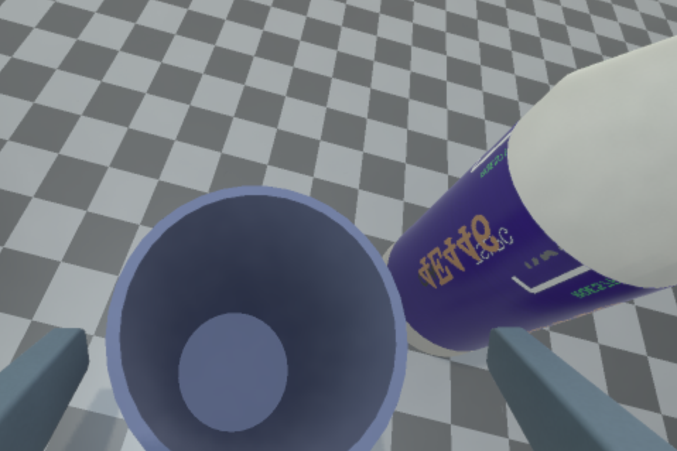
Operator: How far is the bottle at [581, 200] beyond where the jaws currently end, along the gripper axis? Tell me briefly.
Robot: The bottle at [581, 200] is 1.3 centimeters ahead.
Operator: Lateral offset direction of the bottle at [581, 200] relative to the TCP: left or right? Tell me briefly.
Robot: Right, no doubt.
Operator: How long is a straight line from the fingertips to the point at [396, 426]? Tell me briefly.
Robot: Around 11.7 centimeters to the point at [396, 426].
